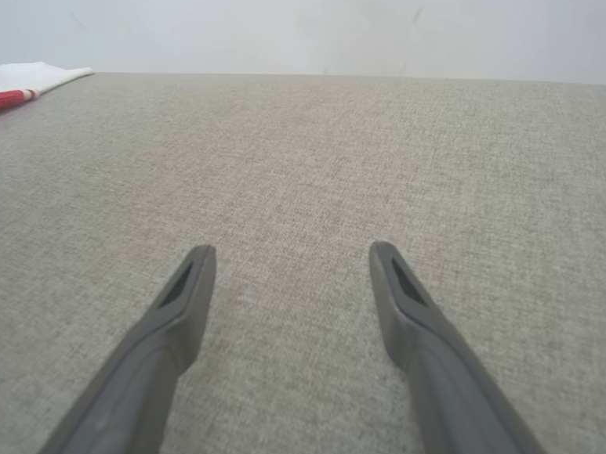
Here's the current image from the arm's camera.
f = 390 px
Input: Is distance camera to the spot at (595, 269) smaller than 60 millimetres?
Output: No.
Input: Which has more distance from the camera: the spot at (48, 200) or the spot at (533, 329)? Tell me briefly.
Output: The spot at (48, 200) lies farther out.
Input: Guess how far the spot at (325, 285) is from the lens. Tell me briefly.
Output: Maybe 113 millimetres.
Input: Please tell me the depth of the spot at (216, 189) as seen from the camera. Tell me briefly.
Output: 159 millimetres.
Input: Give the 3D distance separating the spot at (216, 189) and the spot at (578, 135). Tell me briefly.
Output: Best guess: 156 millimetres.
Input: I'd like to know the distance between the spot at (533, 329) and the spot at (325, 285). Tell me briefly.
Output: Somewhere around 54 millimetres.
